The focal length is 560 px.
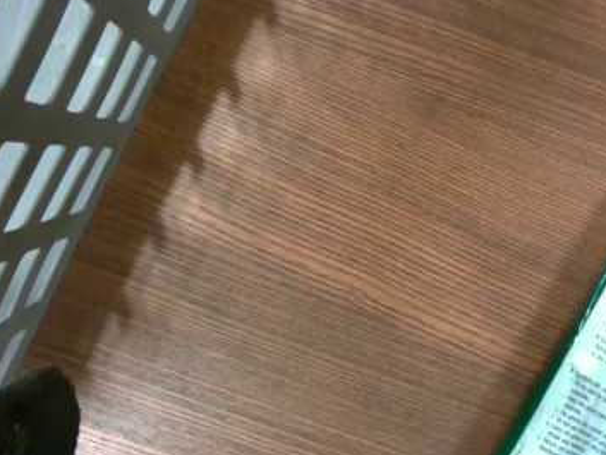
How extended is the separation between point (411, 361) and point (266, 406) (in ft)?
0.225

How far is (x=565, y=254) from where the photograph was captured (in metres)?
0.246

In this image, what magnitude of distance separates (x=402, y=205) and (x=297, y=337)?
0.251ft

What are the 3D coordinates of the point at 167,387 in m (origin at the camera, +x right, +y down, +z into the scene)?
(-0.060, 0.072, 0.264)

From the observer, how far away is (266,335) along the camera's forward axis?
0.851 feet

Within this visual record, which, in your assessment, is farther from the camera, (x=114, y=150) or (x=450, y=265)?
(x=450, y=265)

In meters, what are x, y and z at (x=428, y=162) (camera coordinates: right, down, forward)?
(0.057, -0.030, 0.249)

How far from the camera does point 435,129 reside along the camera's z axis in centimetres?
24.7

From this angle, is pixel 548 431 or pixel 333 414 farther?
pixel 333 414

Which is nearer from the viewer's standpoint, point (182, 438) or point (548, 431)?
point (548, 431)

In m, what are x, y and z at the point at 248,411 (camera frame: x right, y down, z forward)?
(-0.024, 0.083, 0.262)

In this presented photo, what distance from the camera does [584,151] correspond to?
0.242 m

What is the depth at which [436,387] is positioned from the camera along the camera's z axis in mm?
254

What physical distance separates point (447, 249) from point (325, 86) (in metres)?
0.093

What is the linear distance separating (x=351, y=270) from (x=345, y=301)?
1.4cm

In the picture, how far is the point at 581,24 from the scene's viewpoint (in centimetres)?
23.9

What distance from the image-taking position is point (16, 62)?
12.1cm

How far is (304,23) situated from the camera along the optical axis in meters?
0.250

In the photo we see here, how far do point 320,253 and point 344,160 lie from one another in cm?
4.3

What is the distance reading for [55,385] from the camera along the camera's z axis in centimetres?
9.6

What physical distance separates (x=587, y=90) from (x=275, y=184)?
0.150 metres
